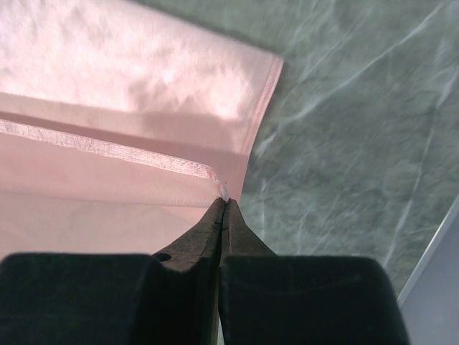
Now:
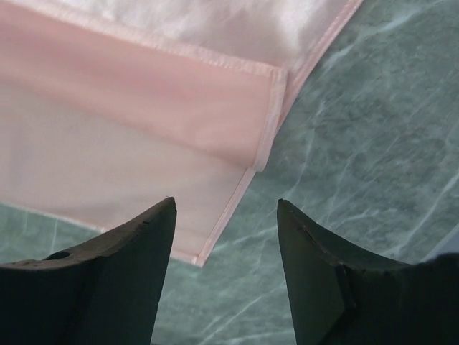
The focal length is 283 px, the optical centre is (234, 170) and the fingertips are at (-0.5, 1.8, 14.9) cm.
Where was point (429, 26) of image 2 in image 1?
[334, 107]
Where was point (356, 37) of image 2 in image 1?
[277, 126]
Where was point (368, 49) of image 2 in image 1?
[290, 133]
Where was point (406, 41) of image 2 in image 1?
[320, 121]
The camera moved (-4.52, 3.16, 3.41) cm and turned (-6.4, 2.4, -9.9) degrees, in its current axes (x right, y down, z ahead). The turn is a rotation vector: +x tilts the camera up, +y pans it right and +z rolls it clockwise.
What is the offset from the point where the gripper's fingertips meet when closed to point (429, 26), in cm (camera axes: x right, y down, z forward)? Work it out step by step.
Same point in image 1: (334, 107)
Lens distortion: small
Without the rotation = (334, 107) rotated by (6.4, -2.4, 9.9) degrees = (336, 92)
Parallax in x = 336 − 429 = -93 px
Pixels from centre = 336 − 234 = 102 px
Depth = (focal length × move right − pixels from centre × move ahead) ÷ parallax = (283 × (-4.52) − 102 × 3.41) ÷ (-93) = (-1279.16 − 347.82) ÷ (-93) = -1626.98 ÷ (-93) = 17.5 cm
Right of the camera ≈ 12.2 cm
Down from the camera ≈ -9.1 cm
From the fingertips = (right, down, depth) − fingertips = (12.2, -9.1, 17.5) − (-0.5, 1.8, 14.9) = (12.7, -10.9, 2.6) cm
Between the fingers? no
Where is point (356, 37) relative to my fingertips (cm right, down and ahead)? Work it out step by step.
Same point in image 1: (277, 126)
Lens distortion: small
Without the rotation = (277, 126) rotated by (6.4, -2.4, 9.9) degrees = (276, 101)
Parallax in x = 276 − 356 = -80 px
Pixels from centre = 276 − 234 = 42 px
Depth = (focal length × move right − pixels from centre × move ahead) ÷ parallax = (283 × (-4.52) − 42 × 3.41) ÷ (-80) = (-1279.16 − 143.22) ÷ (-80) = -1422.38 ÷ (-80) = 17.8 cm
Right of the camera ≈ 7.8 cm
Down from the camera ≈ -8.5 cm
From the fingertips = (right, down, depth) − fingertips = (7.8, -8.5, 17.8) − (-0.5, 1.8, 14.9) = (8.3, -10.3, 2.9) cm
Between the fingers? no
